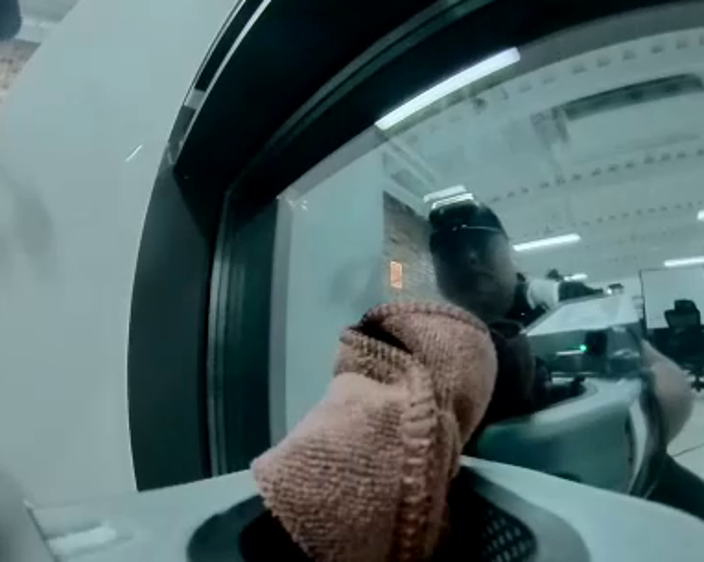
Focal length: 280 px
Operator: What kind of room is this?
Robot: It looks like an indoor workspace with a white ceiling and long strip lights.
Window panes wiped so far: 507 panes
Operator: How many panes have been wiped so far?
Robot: So far, 507 panes have been wiped.
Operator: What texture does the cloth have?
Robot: Ribbed, with a thick stitched edge
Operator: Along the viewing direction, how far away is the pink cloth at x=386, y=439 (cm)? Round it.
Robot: 6
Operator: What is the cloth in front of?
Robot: The cloth is in front of a dark-framed glass pane.
